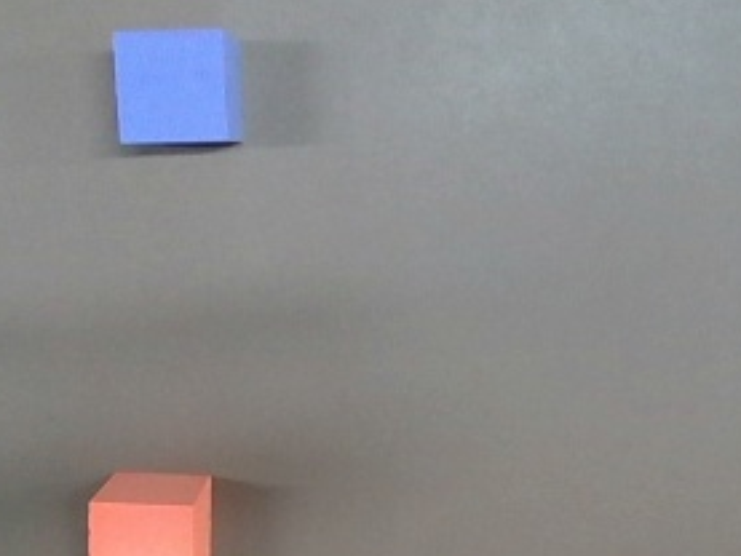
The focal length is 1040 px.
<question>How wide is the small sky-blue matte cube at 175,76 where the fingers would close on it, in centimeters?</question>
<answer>6.6 cm.</answer>
